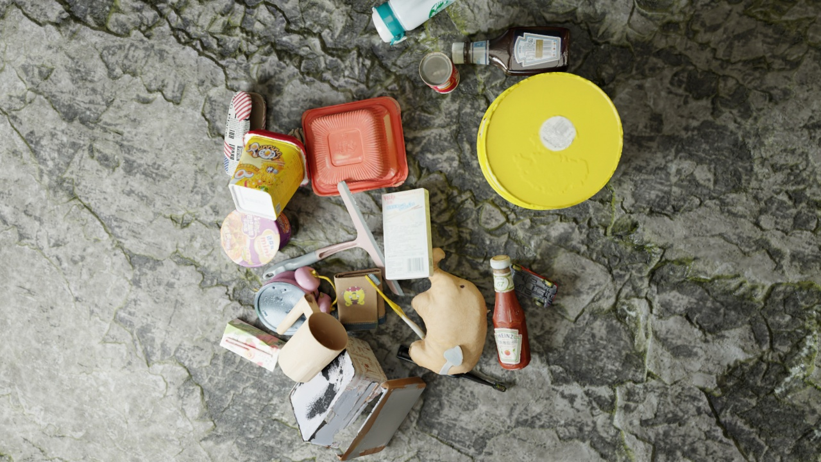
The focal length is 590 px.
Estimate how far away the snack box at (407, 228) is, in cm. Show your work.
Edges: (404, 190), (408, 279)
Real size: about 15.9 cm
Size in the image = sqrt((408 - 404)^2 + (279 - 190)^2) = 89 px
Distance from the camera = focal length * real size / size in the image = 590 * 15.9 / 89 = 105.4 cm
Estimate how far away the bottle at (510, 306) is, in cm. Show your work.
Edges: (499, 255), (516, 370)
Real size: about 20.4 cm
Size in the image = sqrt((516 - 499)^2 + (370 - 255)^2) = 116 px
Distance from the camera = focal length * real size / size in the image = 590 * 20.4 / 116 = 103.8 cm
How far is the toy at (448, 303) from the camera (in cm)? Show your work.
Edges: (441, 249), (435, 373)
Real size: about 22.2 cm
Size in the image = sqrt((441 - 435)^2 + (373 - 249)^2) = 124 px
Distance from the camera = focal length * real size / size in the image = 590 * 22.2 / 124 = 105.6 cm
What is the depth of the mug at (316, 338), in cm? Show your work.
Edges: (335, 318), (283, 372)
Real size: about 13.4 cm
Size in the image = sqrt((335 - 283)^2 + (372 - 318)^2) = 75 px
Distance from the camera = focal length * real size / size in the image = 590 * 13.4 / 75 = 105.4 cm
